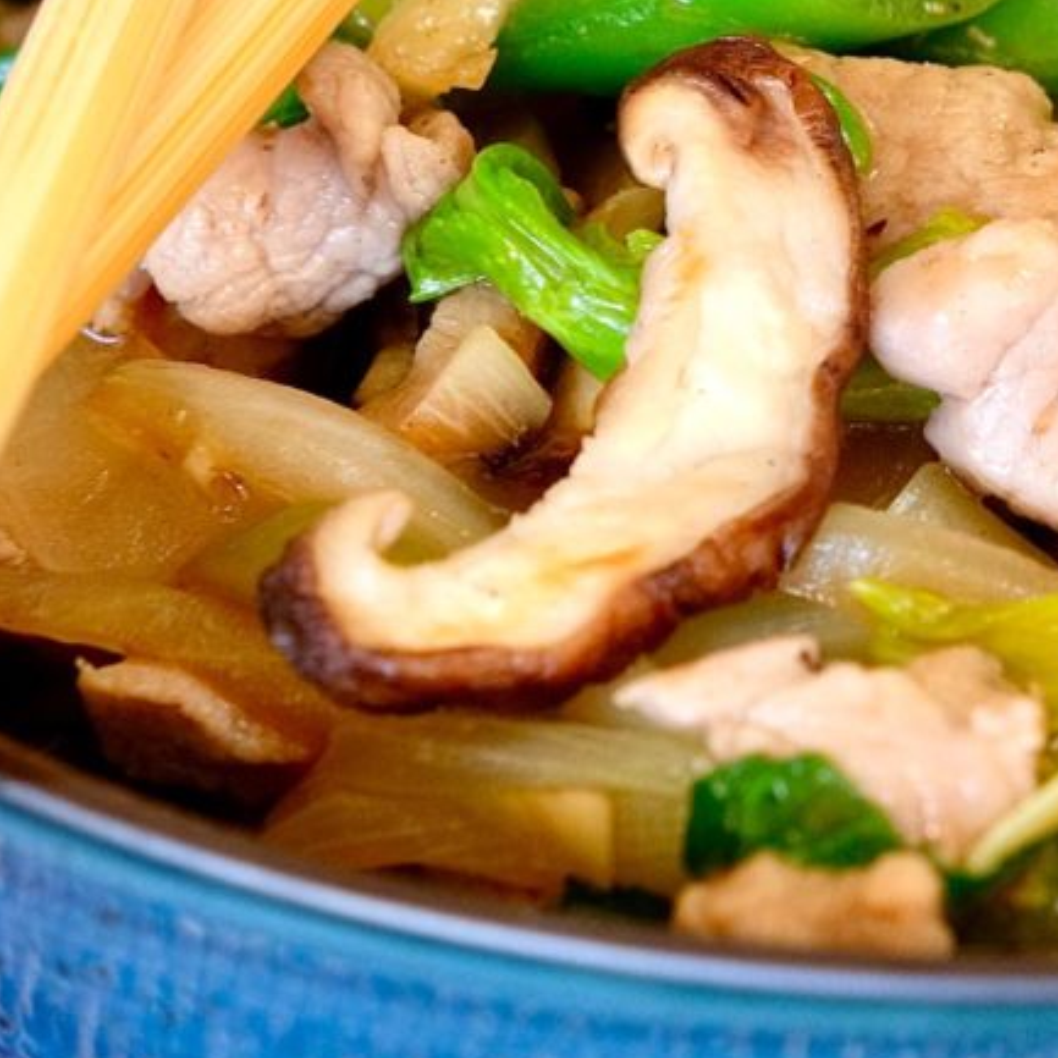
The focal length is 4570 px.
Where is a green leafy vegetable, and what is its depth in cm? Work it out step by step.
Location: (531, 255)
Opposite edges: (441, 201), (631, 313)
Size in pixels = sqrt((631 - 441)^2 + (313 - 201)^2) = 221 px
Physical size: about 1.5 cm
Depth = focal length * physical size / size in pixels = 4570 * 1.5 / 221 = 31.0 cm
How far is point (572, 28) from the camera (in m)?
0.32
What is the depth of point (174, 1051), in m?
0.26
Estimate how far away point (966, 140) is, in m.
0.31
